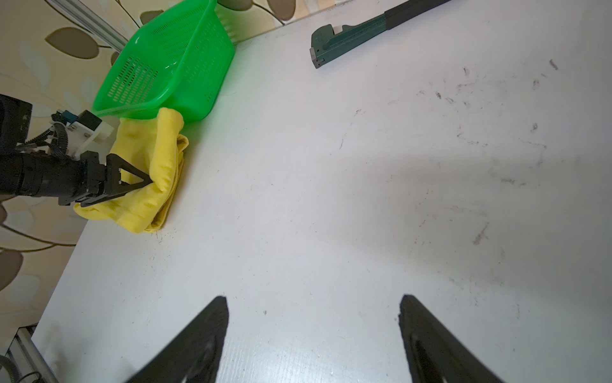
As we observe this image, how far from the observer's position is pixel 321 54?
334 mm

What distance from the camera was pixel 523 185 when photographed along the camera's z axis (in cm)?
18.6

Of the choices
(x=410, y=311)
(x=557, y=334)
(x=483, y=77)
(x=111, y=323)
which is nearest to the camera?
(x=410, y=311)

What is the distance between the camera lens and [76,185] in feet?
1.058

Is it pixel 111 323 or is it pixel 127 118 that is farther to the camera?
pixel 127 118

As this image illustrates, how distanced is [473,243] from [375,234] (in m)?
0.084

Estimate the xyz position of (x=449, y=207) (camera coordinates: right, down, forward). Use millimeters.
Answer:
(130, 19, 205)

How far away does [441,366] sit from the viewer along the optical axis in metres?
0.066

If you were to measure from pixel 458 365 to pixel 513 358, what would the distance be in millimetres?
157

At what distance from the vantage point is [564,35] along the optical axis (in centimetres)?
21.3

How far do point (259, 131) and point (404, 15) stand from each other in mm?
264

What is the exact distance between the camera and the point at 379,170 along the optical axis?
248 mm

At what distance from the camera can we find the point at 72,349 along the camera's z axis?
15.41 inches

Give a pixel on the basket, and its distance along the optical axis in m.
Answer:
(172,56), 0.602 m

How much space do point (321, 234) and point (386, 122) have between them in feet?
0.493

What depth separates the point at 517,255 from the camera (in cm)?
17.3

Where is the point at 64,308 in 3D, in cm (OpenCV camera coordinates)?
(-51.7, 23.8, 44.6)

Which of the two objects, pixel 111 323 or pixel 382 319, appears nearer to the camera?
pixel 382 319
